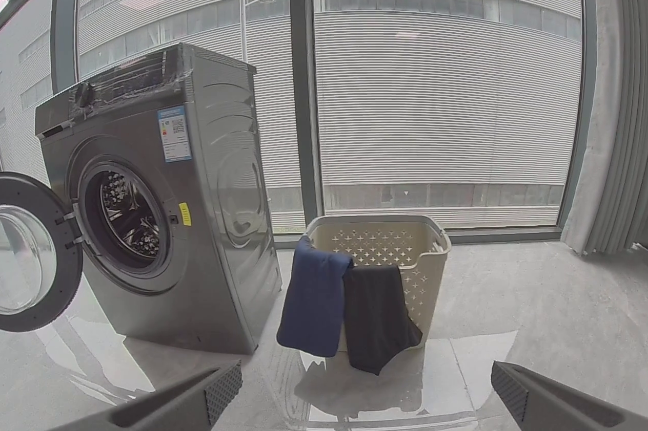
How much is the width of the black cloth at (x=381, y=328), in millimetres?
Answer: approximately 159 millimetres
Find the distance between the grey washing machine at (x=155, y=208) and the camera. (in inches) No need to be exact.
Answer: approximately 21 inches
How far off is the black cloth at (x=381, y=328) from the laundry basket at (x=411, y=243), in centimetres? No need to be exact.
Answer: approximately 32 centimetres
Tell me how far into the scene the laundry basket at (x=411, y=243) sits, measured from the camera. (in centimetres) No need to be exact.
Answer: approximately 85 centimetres
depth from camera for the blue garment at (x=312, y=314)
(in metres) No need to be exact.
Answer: approximately 0.62 metres
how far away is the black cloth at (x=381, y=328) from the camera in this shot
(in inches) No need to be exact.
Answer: approximately 25 inches
